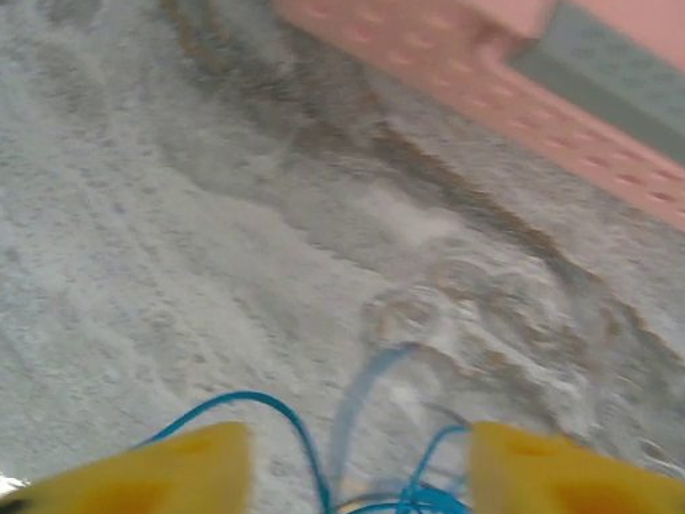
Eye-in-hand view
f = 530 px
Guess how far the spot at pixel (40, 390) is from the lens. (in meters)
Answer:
Approximately 0.157 meters.
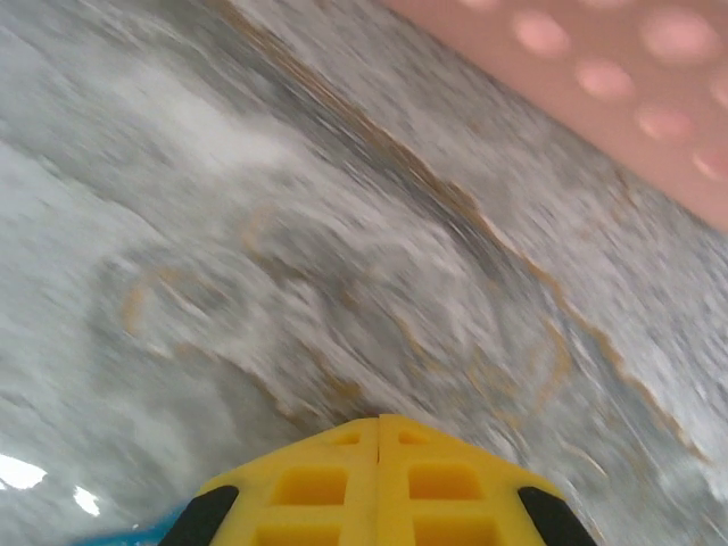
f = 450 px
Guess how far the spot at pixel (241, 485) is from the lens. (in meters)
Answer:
Approximately 0.064 meters.
